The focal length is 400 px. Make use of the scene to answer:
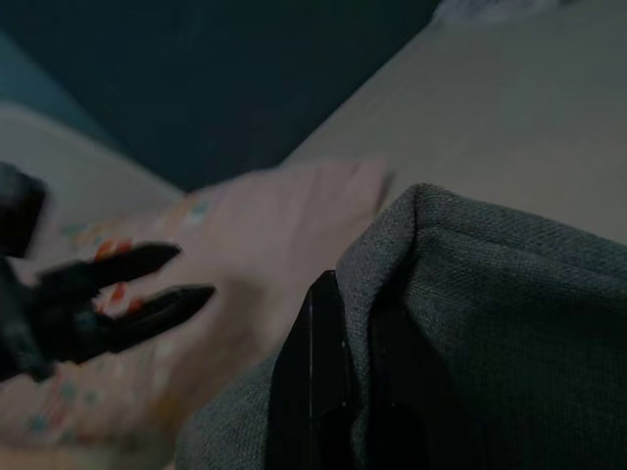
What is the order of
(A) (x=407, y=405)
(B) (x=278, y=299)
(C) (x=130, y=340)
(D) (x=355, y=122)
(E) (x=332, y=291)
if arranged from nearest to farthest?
1. (A) (x=407, y=405)
2. (E) (x=332, y=291)
3. (C) (x=130, y=340)
4. (B) (x=278, y=299)
5. (D) (x=355, y=122)

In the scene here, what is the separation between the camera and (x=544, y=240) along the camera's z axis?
8.3 centimetres

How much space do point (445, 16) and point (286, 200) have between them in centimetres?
62.4

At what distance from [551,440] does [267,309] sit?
39.8 centimetres

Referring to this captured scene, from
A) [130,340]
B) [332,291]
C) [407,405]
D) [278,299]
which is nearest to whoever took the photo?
[407,405]

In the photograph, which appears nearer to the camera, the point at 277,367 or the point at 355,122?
the point at 277,367

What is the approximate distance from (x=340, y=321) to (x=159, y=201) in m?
0.774

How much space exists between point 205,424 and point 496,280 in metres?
0.079

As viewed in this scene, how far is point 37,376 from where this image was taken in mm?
206

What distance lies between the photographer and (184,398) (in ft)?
1.379

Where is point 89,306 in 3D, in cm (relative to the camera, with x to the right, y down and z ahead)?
(-13.0, 4.5, 23.5)

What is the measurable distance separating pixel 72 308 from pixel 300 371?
206mm

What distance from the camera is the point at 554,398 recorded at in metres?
0.086

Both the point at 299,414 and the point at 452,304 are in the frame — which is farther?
the point at 452,304

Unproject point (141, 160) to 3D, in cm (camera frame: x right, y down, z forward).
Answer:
(-31.0, -12.7, 72.9)

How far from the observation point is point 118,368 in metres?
0.432

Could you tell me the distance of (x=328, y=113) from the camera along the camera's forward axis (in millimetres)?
893

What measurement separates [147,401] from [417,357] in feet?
1.389

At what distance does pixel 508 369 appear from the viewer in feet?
0.296

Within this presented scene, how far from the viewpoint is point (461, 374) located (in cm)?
9.2

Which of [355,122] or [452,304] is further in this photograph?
[355,122]

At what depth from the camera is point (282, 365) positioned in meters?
0.073

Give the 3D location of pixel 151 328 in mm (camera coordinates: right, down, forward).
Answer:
(-100, 61, 248)
